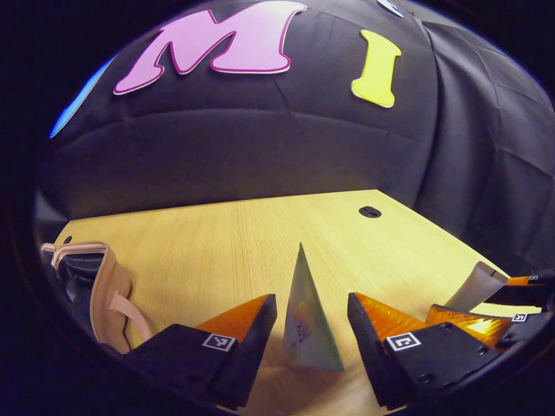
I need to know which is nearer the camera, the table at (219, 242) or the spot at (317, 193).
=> Pretty sure it's the table at (219, 242).
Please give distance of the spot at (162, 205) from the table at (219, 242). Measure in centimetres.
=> Looks like 22.3cm.
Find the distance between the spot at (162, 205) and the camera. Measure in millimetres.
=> The spot at (162, 205) sits about 397mm away.
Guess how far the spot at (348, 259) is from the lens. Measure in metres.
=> Maybe 0.256m.
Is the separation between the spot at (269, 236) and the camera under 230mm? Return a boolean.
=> False
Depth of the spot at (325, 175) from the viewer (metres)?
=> It's 0.442m away.
